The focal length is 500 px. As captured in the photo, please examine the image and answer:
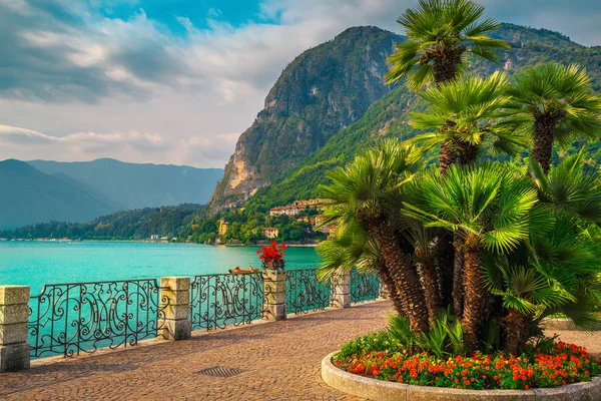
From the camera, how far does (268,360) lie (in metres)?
8.46

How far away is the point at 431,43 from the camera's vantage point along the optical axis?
7945 mm

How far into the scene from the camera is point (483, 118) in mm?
6891

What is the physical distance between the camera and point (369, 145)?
7734 mm

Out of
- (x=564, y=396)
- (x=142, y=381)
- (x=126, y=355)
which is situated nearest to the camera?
(x=564, y=396)

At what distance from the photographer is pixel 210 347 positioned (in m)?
9.59

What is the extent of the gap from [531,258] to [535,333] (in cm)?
158

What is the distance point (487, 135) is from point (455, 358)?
10.6 feet

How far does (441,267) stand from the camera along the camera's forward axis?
24.9 ft

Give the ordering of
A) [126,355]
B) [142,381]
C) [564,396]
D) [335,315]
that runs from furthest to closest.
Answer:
[335,315] > [126,355] > [142,381] > [564,396]

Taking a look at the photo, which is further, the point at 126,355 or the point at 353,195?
the point at 126,355

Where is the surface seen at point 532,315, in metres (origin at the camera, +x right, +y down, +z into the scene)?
(3.20, 1.58, 6.84)

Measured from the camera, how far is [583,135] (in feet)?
28.3

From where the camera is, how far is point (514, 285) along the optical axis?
257 inches

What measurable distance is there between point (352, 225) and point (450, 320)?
1955mm

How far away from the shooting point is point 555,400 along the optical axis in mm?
5816

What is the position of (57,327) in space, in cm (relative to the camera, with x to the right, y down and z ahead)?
(-1091, 569, 2228)

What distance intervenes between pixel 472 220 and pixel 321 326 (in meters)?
6.92

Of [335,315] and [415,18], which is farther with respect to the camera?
[335,315]

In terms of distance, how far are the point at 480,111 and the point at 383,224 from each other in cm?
201

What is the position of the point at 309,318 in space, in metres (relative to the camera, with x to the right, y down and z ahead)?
(0.23, 3.24, 13.64)

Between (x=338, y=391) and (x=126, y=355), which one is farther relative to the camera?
(x=126, y=355)

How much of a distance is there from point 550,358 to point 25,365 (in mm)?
7663
